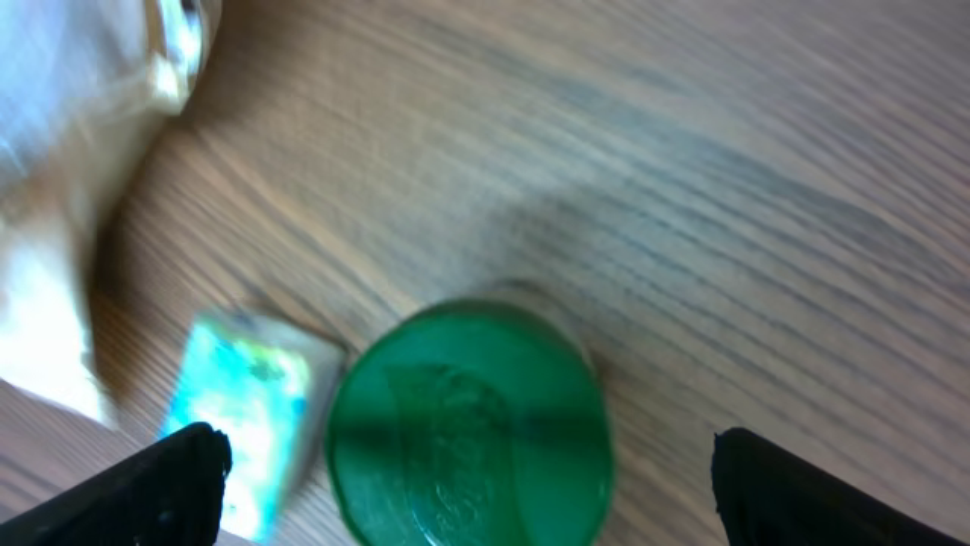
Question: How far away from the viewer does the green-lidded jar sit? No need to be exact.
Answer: about 4 inches

